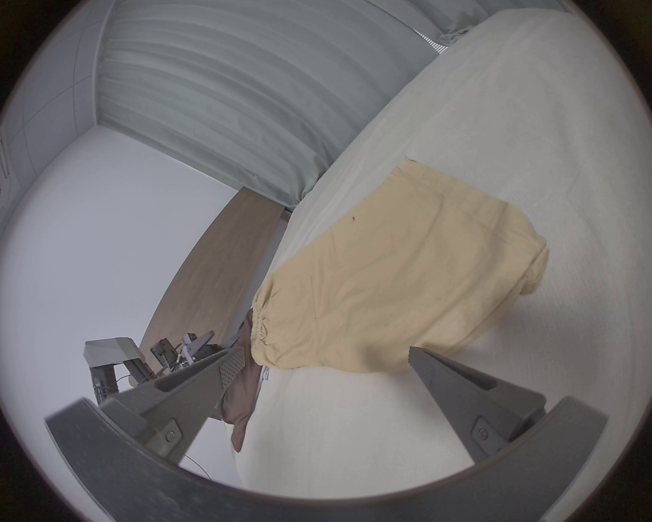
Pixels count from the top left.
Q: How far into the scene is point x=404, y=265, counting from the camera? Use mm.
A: 175
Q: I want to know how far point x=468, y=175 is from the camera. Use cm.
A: 14.9
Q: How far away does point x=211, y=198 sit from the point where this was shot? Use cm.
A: 114.8
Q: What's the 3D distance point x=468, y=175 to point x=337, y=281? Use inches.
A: 8.8
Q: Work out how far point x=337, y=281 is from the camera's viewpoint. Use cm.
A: 27.2
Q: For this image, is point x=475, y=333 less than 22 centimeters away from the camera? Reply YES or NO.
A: YES
